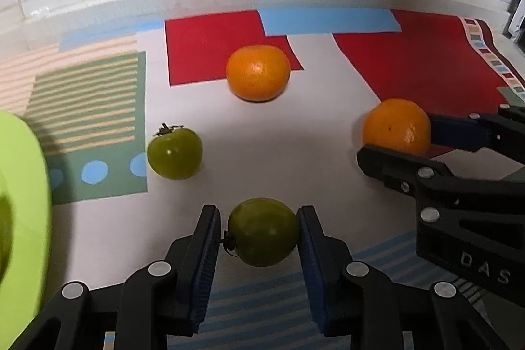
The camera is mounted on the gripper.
Is the gripper opening of 7cm wide enough to fit around the green persimmon? Write 1 for yes and 0 for no.
1
in this photo, which way does the lime-green plate seen at 16,149 have to slide to end up at the green persimmon: right or left?
Right.
